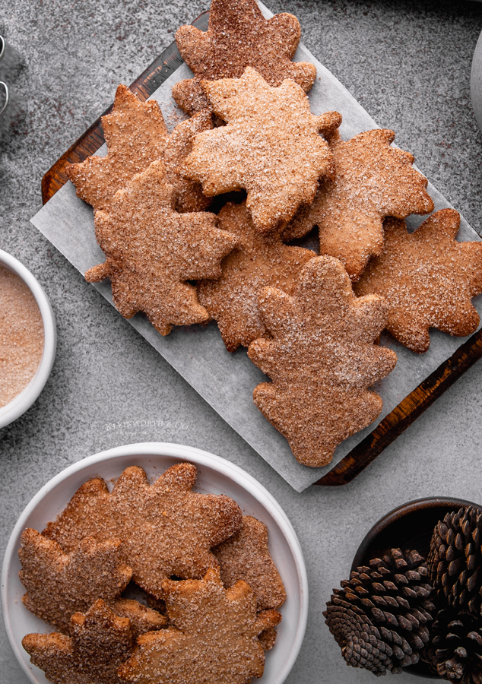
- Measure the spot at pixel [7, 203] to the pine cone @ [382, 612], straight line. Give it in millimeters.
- They're about 303 mm apart.
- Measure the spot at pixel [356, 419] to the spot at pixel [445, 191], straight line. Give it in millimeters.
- They're about 142 mm apart.
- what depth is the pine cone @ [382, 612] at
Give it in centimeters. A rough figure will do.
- 36 cm from the camera.
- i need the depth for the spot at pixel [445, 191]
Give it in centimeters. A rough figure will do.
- Roughly 44 cm from the viewpoint.
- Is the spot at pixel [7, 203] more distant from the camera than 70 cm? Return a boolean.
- false
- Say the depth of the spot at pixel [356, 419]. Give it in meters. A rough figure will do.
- Roughly 0.40 m from the viewpoint.
